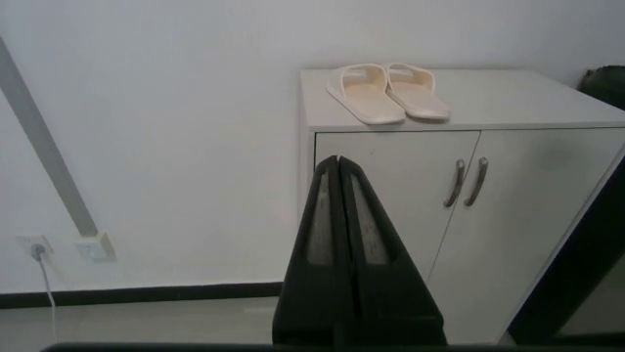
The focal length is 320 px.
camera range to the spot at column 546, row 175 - 46.9 cm
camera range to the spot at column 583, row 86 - 64.9 cm
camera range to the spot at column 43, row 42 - 51.9 cm
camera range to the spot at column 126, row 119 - 59.7 cm
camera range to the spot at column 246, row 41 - 55.6 cm
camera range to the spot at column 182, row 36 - 53.9 cm
